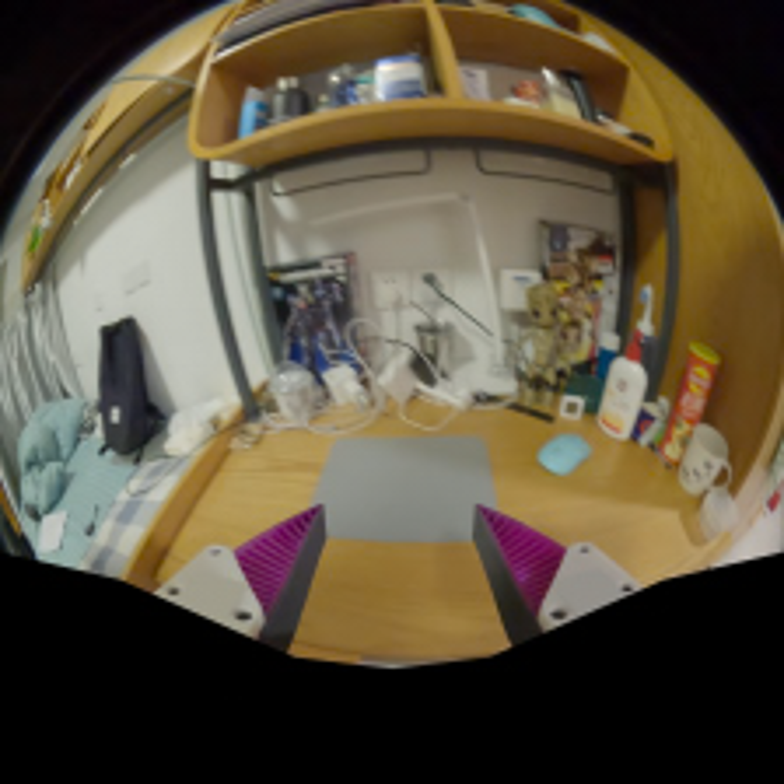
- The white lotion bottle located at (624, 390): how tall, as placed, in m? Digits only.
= 0.144
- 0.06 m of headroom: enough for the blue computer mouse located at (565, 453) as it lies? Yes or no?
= yes
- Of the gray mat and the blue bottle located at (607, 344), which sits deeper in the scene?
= blue bottle
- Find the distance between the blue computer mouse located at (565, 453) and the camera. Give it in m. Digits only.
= 0.411
